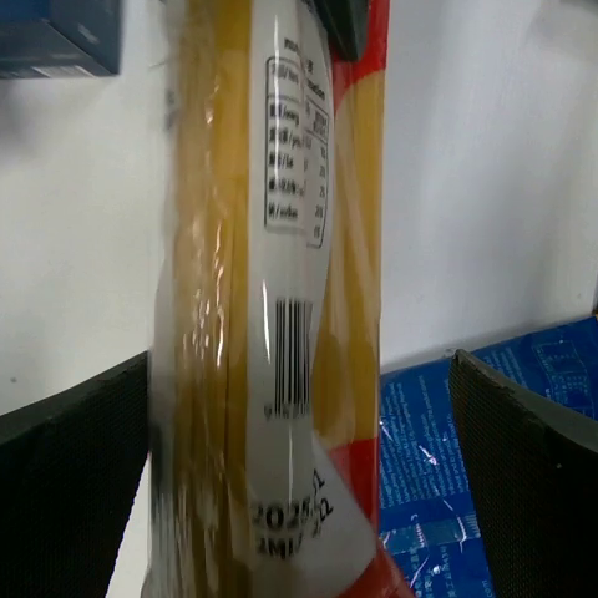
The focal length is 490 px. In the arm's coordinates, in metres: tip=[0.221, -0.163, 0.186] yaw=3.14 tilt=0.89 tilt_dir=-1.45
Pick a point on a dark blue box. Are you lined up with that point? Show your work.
Dark blue box: at (6, 37)
Where the gripper would land if lowered vertically: (304, 358)
Error right in the image ≈ -0.204 m
Error up in the image ≈ 0.175 m
Image right, in the arm's axes = (cos(yaw), sin(yaw)) = (cos(3.14), sin(3.14)) = (-1.000, 0.002)
Image up, in the arm's axes = (-sin(yaw), cos(yaw)) = (-0.002, -1.000)
Move = error right · image right + error up · image up = -0.204 · (-1.000, 0.002) + 0.175 · (-0.002, -1.000) = (0.204, -0.175) m
Goal = tip + move = (0.221, -0.163) + (0.204, -0.175) = (0.425, -0.338) m
Distance to move = √(0.204² + (-0.175)²) = 0.269 m
Lined up (within 0.02 m)? 0.269 ≥ 0.02, so no
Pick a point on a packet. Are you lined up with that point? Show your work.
Packet: at (579, 364)
Where the gripper would land if lowered vertically: (304, 358)
Error right in the image ≈ 0.132 m
Error up in the image ≈ -0.019 m
Image right, in the arm's axes = (cos(yaw), sin(yaw)) = (cos(3.14), sin(3.14)) = (-1.000, 0.002)
Image up, in the arm's axes = (-sin(yaw), cos(yaw)) = (-0.002, -1.000)
Move = error right · image right + error up · image up = 0.132 · (-1.000, 0.002) + (-0.019) · (-0.002, -1.000) = (-0.132, 0.019) m
Goal = tip + move = (0.221, -0.163) + (-0.132, 0.019) = (0.089, -0.144) m
Distance to move = √((-0.132)² + 0.019²) = 0.133 m
Lined up (within 0.02 m)? 0.133 ≥ 0.02, so no
